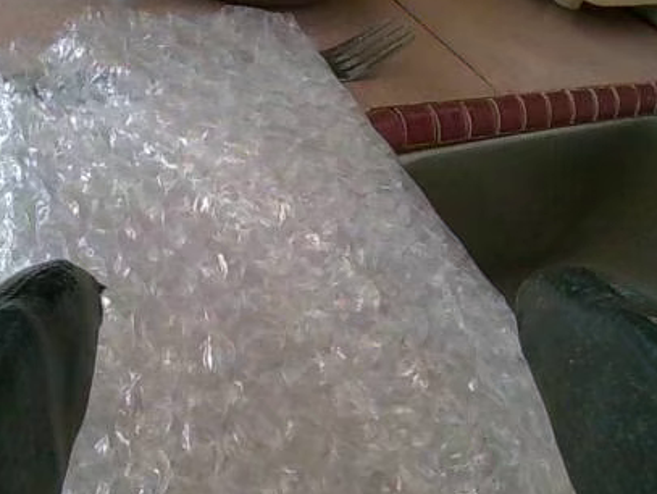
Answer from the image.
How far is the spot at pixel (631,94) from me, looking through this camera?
36.9 centimeters.
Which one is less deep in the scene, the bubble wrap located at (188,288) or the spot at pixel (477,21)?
The bubble wrap located at (188,288).
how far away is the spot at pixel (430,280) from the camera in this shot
16.4 centimeters.
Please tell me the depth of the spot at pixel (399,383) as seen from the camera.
14.3 centimeters.
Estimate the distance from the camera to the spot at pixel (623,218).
42.7 centimeters.
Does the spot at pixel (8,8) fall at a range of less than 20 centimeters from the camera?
Nope.
